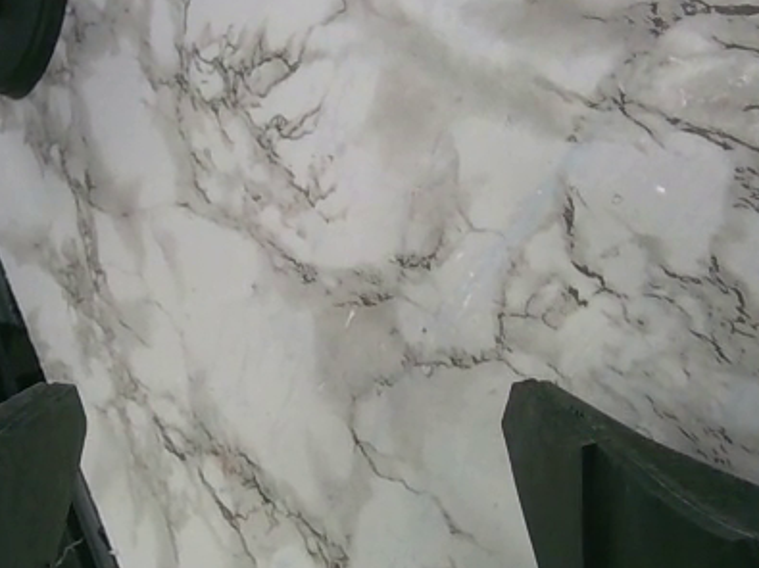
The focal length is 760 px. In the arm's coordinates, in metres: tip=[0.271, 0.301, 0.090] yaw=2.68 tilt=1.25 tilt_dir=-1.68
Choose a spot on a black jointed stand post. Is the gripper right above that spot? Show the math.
Black jointed stand post: pixel (22, 6)
Going straight down, the gripper lands at: (506, 415)
Error right in the picture ≈ -0.307 m
Error up in the picture ≈ 0.263 m
Picture right, in the arm's axes = (cos(yaw), sin(yaw)) = (cos(2.68), sin(2.68)) = (-0.895, 0.445)
Picture up, in the arm's axes = (-sin(yaw), cos(yaw)) = (-0.445, -0.895)
Move = error right * picture right + error up * picture up = -0.307 * (-0.895, 0.445) + 0.263 * (-0.445, -0.895) = (0.158, -0.372) m
Goal = tip + move = (0.271, 0.301) + (0.158, -0.372) = (0.429, -0.071) m
Distance to move = sqrt(0.158^2 + (-0.372)^2) = 0.404 m
Lined up (within 0.02 m)? 0.404 >= 0.02, so no
